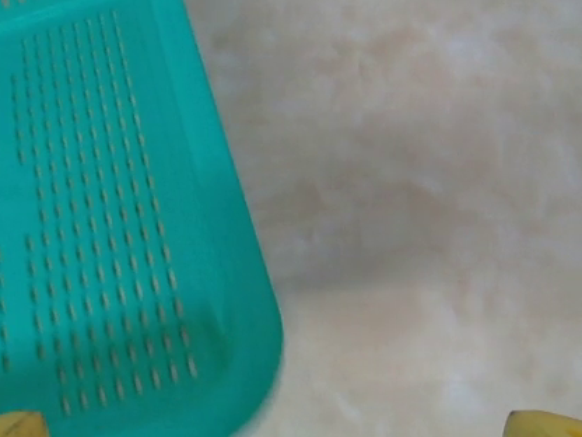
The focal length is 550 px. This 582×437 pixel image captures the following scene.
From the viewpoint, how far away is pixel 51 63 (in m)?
0.350

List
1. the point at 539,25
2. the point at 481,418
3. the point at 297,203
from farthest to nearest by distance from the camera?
the point at 539,25 → the point at 297,203 → the point at 481,418

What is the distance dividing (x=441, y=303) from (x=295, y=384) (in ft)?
0.256

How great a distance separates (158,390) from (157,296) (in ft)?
0.152

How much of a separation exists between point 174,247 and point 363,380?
0.116 metres

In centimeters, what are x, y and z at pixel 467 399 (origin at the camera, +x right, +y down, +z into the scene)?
(7.7, 7.9, 24.1)

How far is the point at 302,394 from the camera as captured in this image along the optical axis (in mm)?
248

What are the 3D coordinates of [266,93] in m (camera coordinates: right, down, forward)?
(-0.015, -0.074, 0.326)

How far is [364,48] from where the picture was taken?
33.4 cm

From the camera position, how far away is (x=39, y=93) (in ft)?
1.117

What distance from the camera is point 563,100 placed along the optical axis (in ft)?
0.999

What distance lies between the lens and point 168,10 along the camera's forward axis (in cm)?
22.1

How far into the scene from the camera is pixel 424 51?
329 millimetres

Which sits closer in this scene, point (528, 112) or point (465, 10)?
point (528, 112)

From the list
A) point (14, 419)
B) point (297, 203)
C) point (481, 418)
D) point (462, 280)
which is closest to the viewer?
point (14, 419)

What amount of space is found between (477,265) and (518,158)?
0.065 m

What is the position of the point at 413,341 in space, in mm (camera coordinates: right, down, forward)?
(56, 57, 255)

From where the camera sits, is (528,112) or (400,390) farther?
(528,112)

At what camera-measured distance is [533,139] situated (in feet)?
0.969

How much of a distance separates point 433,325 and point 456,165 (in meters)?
0.088

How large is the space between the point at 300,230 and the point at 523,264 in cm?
11.0

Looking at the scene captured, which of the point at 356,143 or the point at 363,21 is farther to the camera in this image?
the point at 363,21

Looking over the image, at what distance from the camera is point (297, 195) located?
29.4cm
